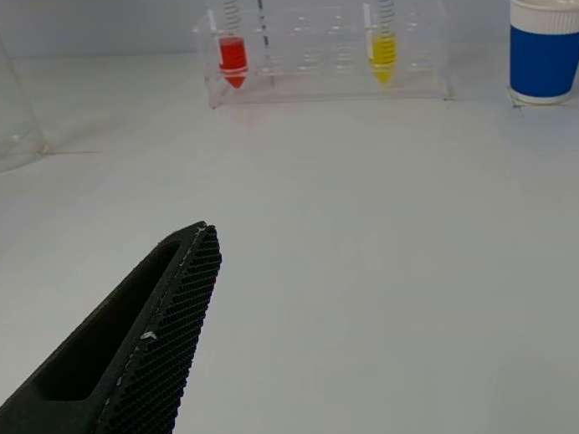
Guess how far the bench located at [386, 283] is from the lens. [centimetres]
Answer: Roughly 31.6 centimetres.
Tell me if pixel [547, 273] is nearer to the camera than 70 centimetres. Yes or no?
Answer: Yes.
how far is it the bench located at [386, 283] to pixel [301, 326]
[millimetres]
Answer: Roughly 57 millimetres.
